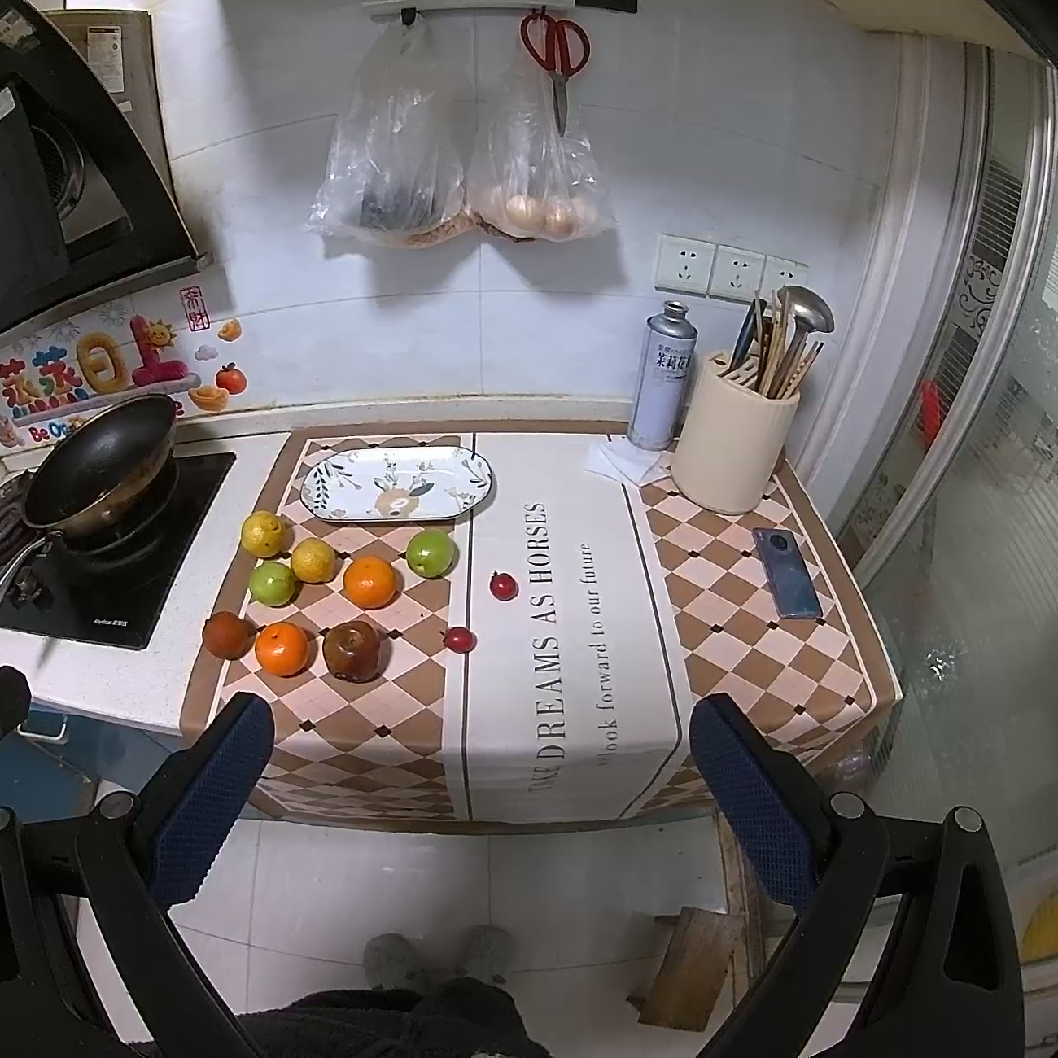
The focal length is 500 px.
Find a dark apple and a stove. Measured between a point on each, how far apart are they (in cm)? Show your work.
Dark apple: pixel (351, 648), depth ≈ 49.9 cm
Stove: pixel (98, 589), depth ≈ 60.8 cm
Difference in the image plane ≈ 45.9 cm
Depth difference = 60.8 - 49.9 = 10.9 cm
Distance = √(difference in the image plane² + depth difference²) = √(45.9² + 10.9²) = 47.2 cm
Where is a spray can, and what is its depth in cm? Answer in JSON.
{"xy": [671, 339], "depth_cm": 64.2}
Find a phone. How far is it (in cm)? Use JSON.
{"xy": [776, 545], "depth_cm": 63.9}
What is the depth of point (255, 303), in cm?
67.3
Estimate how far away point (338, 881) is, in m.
0.987
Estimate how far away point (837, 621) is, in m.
0.555
